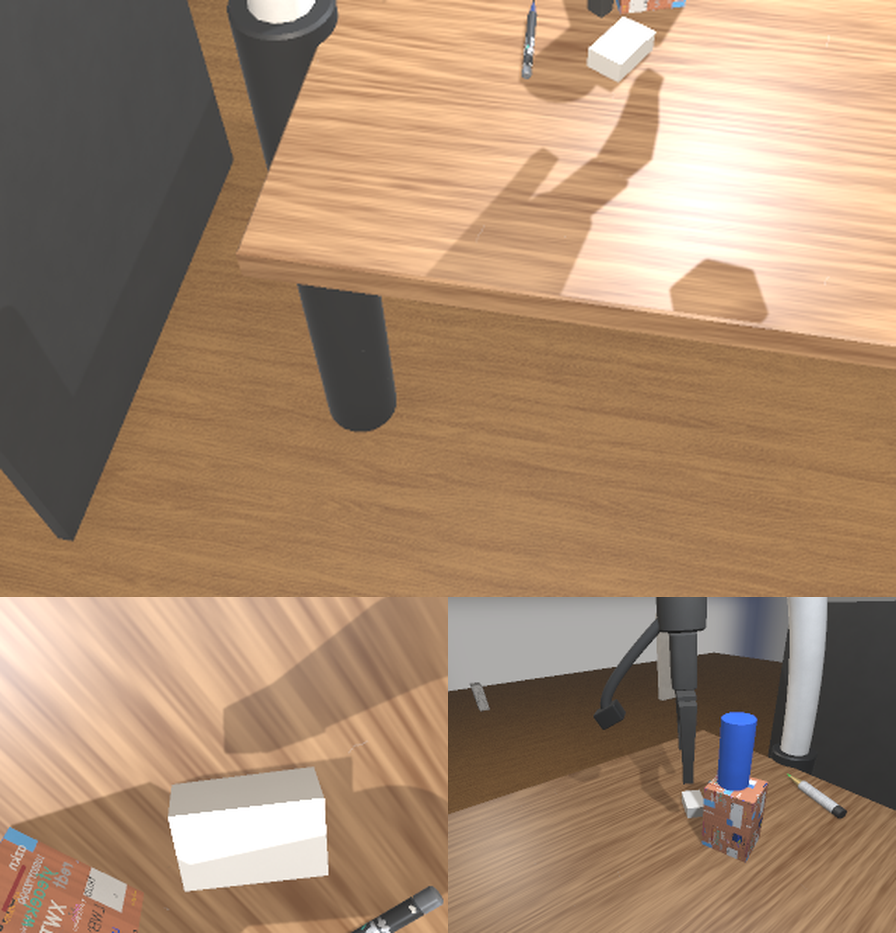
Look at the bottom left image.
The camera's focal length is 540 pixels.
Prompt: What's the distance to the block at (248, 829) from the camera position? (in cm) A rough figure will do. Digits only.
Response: 17

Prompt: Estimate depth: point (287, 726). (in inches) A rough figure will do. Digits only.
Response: 7

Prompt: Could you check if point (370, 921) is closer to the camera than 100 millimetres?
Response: No.

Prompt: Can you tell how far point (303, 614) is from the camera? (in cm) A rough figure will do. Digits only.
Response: 15

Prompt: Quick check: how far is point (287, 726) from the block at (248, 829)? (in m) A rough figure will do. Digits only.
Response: 0.03

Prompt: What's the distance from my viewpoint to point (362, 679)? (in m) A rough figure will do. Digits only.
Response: 0.16

